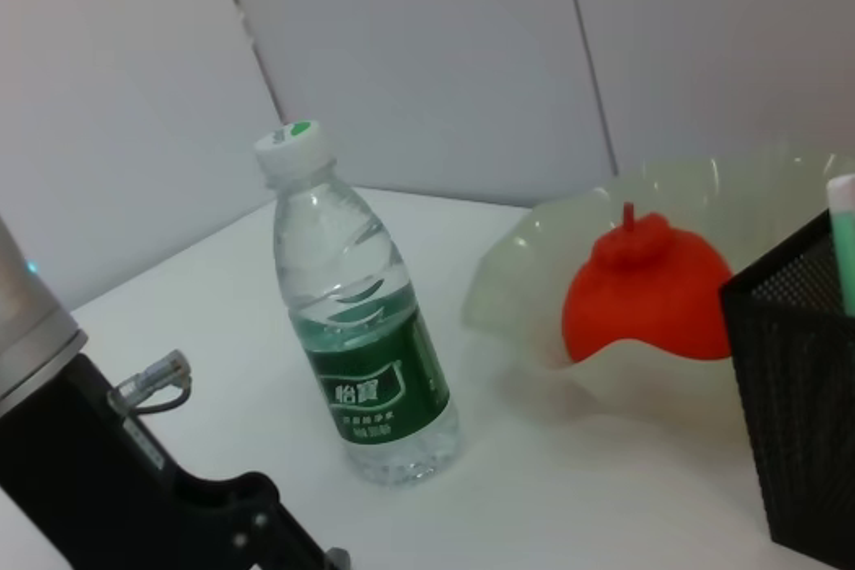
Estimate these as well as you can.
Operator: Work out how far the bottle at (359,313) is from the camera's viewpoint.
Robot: 43.9 centimetres, roughly.
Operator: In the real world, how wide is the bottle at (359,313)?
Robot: That'd be about 5.8 centimetres.
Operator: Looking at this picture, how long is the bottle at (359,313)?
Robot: Roughly 17.9 centimetres at its longest.
